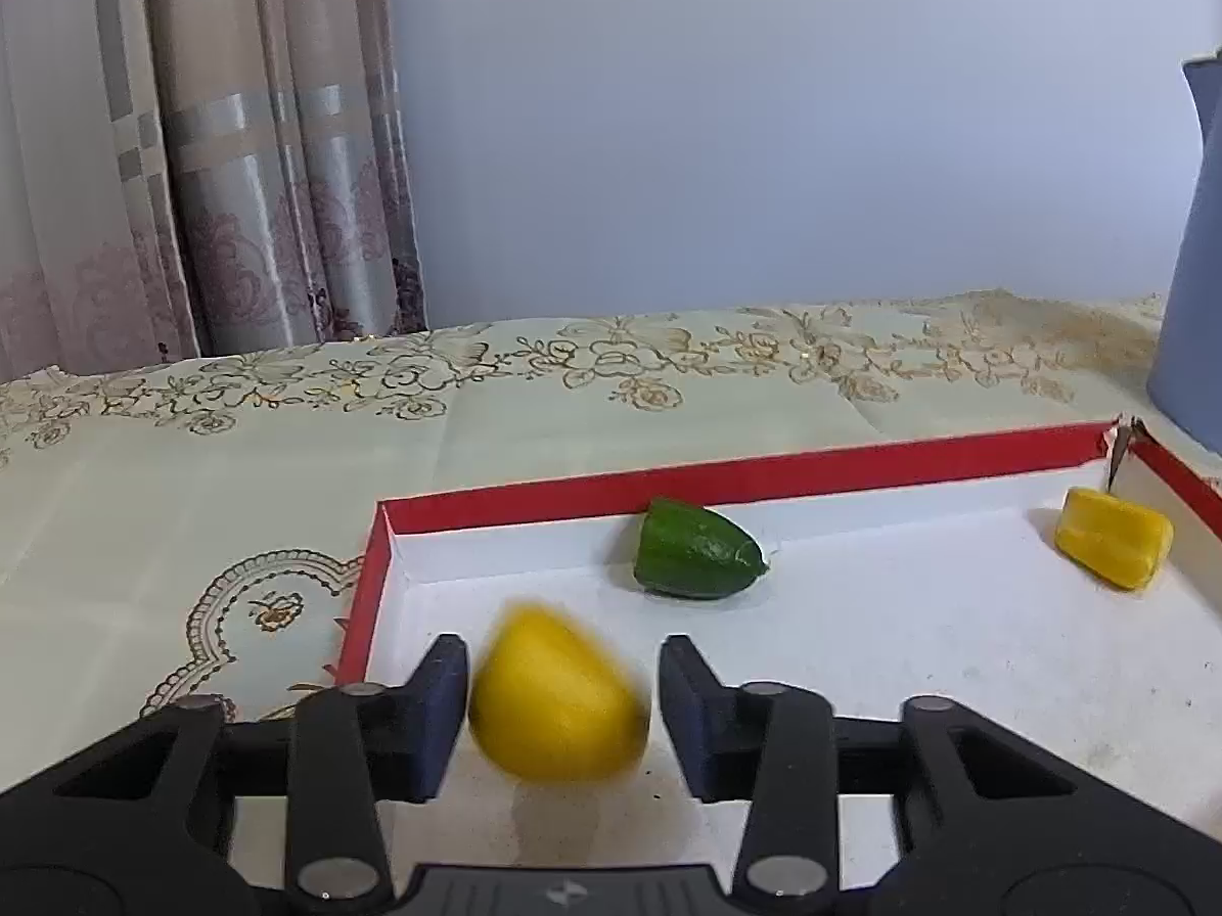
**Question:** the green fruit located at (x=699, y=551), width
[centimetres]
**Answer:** I'd put it at 3.0 centimetres.

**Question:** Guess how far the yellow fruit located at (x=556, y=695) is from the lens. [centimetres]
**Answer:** Depth: 13.0 centimetres.

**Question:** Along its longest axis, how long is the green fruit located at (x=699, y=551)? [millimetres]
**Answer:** Approximately 44 millimetres.

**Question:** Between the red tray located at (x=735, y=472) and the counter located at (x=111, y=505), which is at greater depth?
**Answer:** Farther: the counter

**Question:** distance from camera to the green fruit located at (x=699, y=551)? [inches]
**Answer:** 9.5 inches, roughly.

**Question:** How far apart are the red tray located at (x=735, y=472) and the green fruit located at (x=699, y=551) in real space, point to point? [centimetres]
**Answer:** Roughly 4.3 centimetres in a straight line.

